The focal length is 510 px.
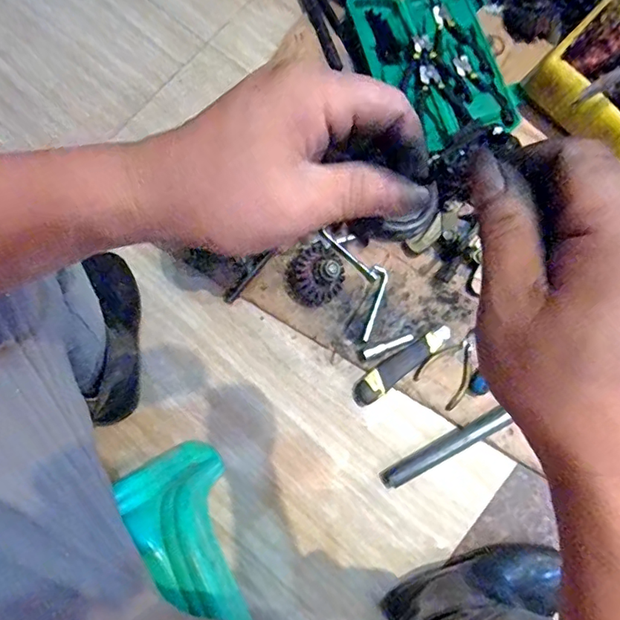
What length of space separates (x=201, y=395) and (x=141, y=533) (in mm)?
256

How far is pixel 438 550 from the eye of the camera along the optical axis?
0.700 m

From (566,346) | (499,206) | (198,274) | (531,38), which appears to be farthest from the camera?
(531,38)

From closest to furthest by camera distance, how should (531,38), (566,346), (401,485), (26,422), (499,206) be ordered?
(566,346), (499,206), (26,422), (401,485), (531,38)

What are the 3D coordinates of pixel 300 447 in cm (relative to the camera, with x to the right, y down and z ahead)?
(-1.3, 19.6, 73.0)

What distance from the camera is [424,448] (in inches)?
28.21

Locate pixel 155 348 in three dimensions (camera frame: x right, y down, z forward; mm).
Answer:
(-229, 57, 757)

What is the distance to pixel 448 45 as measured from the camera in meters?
0.845

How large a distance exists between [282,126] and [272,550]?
0.646 m

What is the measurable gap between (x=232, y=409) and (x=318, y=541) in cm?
21.7

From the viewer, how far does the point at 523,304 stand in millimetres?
175

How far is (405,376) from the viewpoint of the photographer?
0.736 m

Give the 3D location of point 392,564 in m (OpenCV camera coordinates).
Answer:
(0.112, 0.346, 0.694)

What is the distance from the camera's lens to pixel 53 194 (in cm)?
21.8

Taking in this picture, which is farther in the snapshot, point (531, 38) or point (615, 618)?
point (531, 38)

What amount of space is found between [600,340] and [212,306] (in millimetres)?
658

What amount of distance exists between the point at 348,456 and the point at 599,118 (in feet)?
1.985

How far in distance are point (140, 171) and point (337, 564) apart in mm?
641

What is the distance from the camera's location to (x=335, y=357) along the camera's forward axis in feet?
2.470

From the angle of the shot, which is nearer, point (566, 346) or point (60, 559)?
point (566, 346)

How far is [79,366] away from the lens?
0.527m

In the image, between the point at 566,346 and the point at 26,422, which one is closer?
the point at 566,346

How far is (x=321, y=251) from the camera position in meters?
0.744
